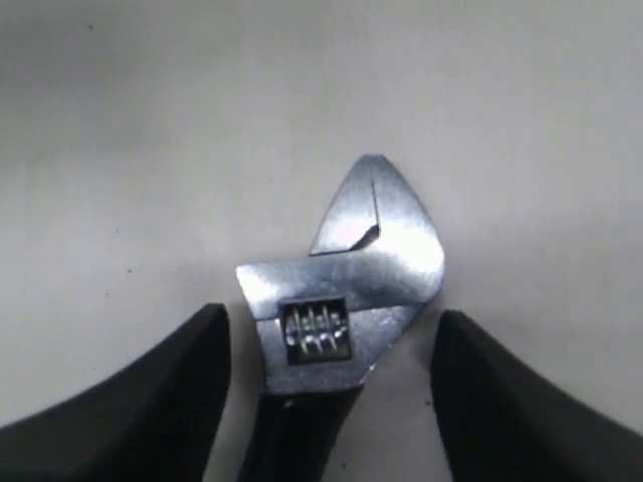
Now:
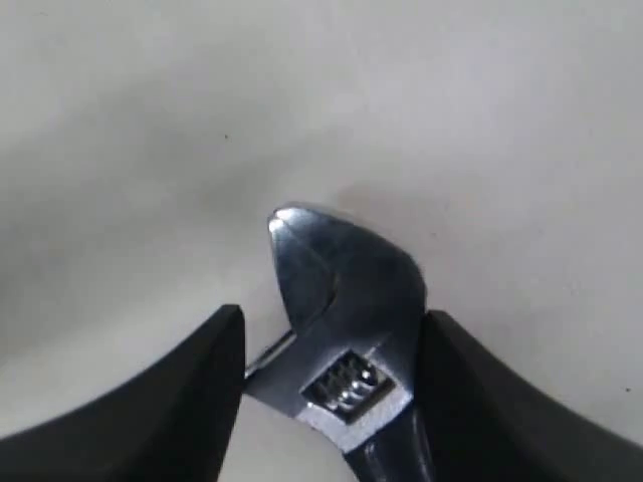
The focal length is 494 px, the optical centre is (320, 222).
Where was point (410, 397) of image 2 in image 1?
moved
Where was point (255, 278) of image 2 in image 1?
[60, 168]
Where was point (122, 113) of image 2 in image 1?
out of view
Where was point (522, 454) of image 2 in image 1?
on the gripper
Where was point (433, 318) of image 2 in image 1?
on the gripper
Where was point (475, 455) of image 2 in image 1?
on the gripper
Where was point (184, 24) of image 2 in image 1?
out of view
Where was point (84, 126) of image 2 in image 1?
out of view
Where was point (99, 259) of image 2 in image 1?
out of view
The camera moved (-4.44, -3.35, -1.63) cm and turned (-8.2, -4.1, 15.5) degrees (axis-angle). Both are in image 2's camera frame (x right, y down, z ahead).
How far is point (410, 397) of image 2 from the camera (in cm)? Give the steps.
Same point in image 1: it moved, so can't triangulate
Depth ~ 12.1 cm
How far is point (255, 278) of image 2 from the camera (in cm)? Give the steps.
Same point in image 1: (60, 168)
Lens distortion: small
With the camera's turn undone = (60, 168) rotated by (8.2, 4.1, -15.5) degrees = (85, 165)
Disparity in x = 85 - 255 = -170 px
Pixels from centre = 85 - 320 = -235 px
Depth = (focal length * move right - pixels from centre * move ahead) / disparity = (494 * (-4.44) - (-235) * (-1.63)) / (-170) = (-2193.36 - 383.05) / (-170) = -2576.41 / (-170) = 15.2 cm
